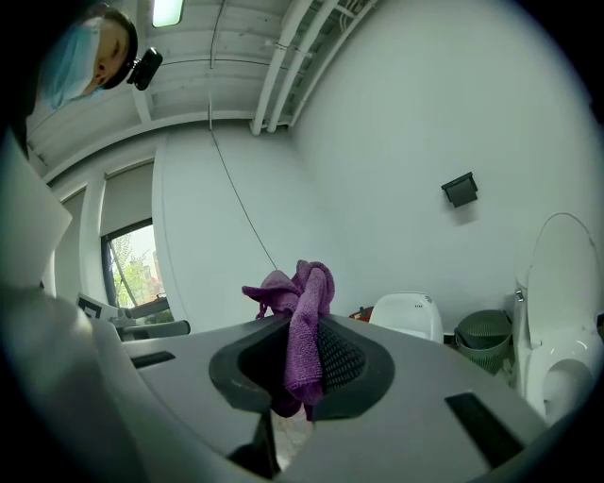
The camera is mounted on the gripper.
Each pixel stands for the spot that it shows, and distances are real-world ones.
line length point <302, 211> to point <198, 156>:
3.8 ft.
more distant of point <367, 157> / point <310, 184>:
Point <310, 184>.
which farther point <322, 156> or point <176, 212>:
Point <322, 156>.
